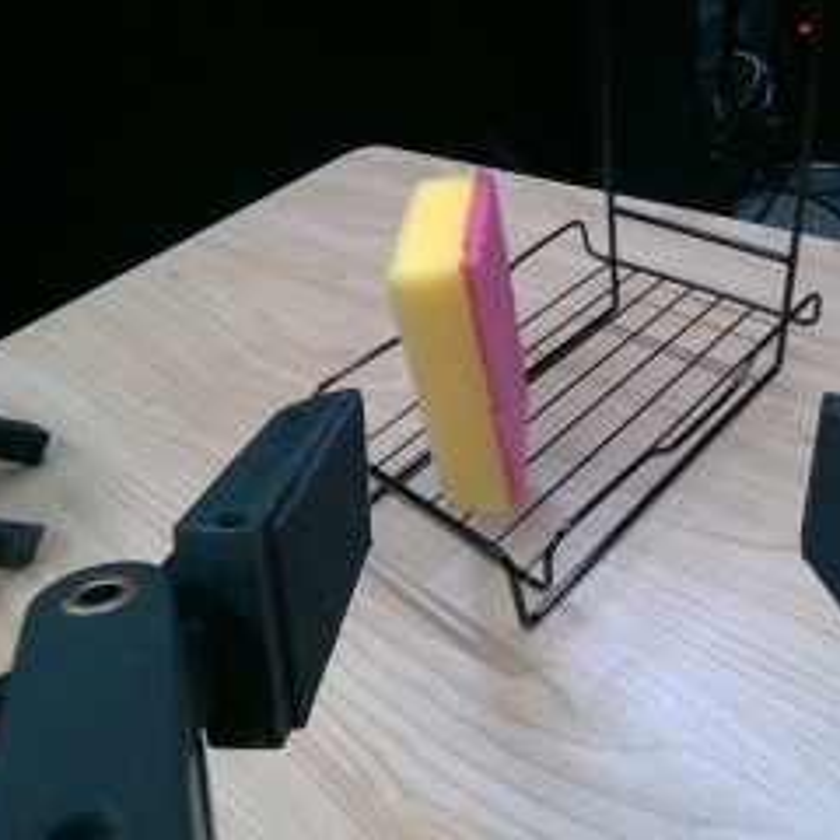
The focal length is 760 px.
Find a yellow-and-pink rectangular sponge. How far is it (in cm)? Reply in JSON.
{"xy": [463, 330], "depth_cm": 23.7}
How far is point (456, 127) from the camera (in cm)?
151.1
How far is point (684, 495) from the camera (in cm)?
33.5
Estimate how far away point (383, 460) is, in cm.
37.7
